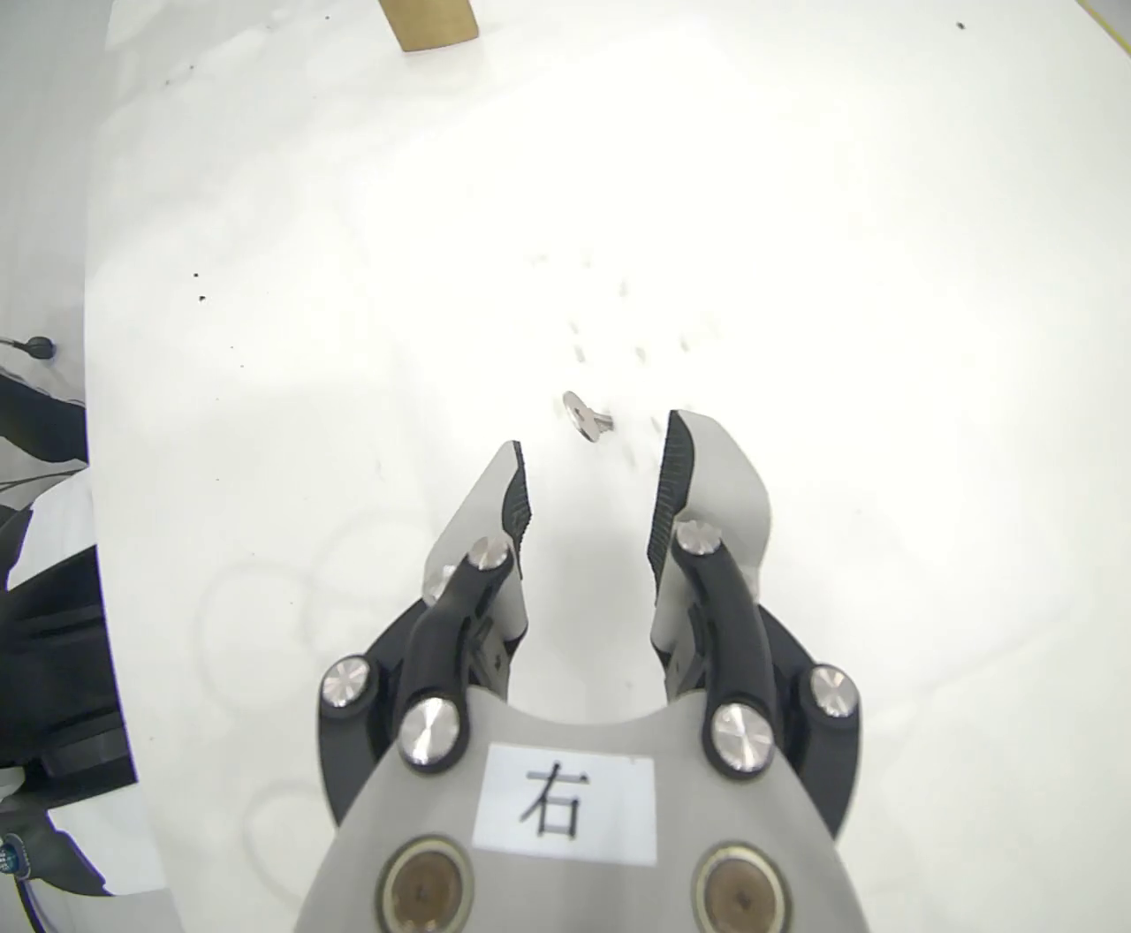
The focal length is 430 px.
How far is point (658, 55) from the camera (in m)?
0.200
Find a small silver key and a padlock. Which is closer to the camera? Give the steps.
Small silver key: pixel (588, 417), depth ≈ 16.7 cm
Padlock: pixel (428, 22), depth ≈ 20.9 cm
Compare the depths: 16.7 < 20.9
Answer: small silver key
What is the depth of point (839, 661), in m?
0.139
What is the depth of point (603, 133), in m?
0.195
